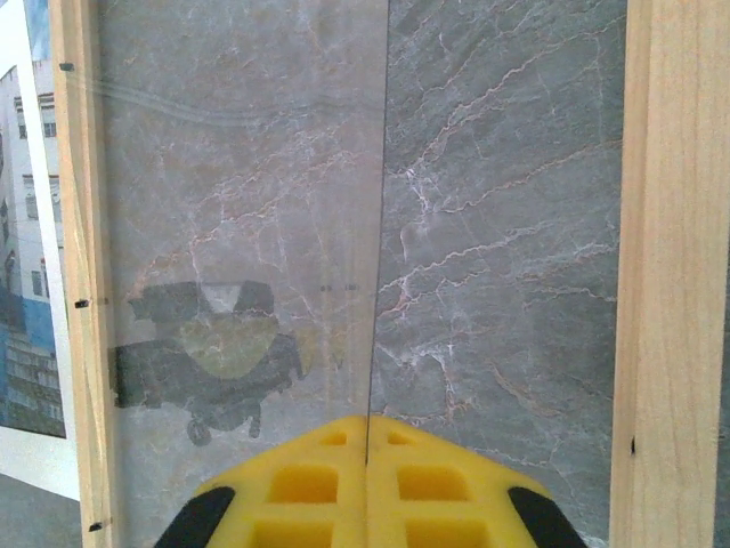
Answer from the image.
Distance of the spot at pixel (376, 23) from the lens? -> 18 cm
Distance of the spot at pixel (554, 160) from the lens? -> 15 cm
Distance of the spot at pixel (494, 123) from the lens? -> 16 cm
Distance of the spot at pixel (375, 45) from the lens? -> 18 cm
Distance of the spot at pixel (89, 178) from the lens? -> 28 cm
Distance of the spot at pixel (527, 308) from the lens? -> 16 cm
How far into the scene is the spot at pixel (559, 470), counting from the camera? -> 16 cm
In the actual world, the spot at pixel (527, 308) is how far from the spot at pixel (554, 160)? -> 5 cm
